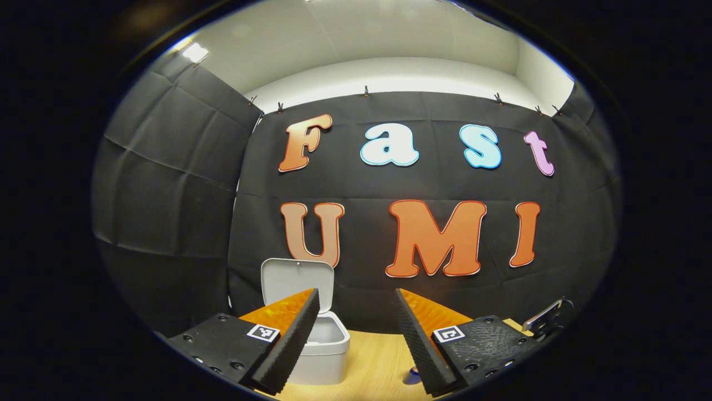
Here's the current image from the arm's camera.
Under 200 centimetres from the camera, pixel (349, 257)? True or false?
True.
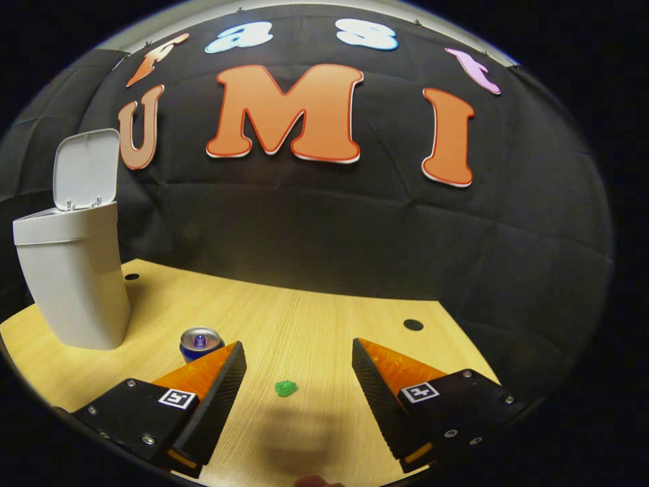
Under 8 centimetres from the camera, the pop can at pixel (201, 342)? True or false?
False.
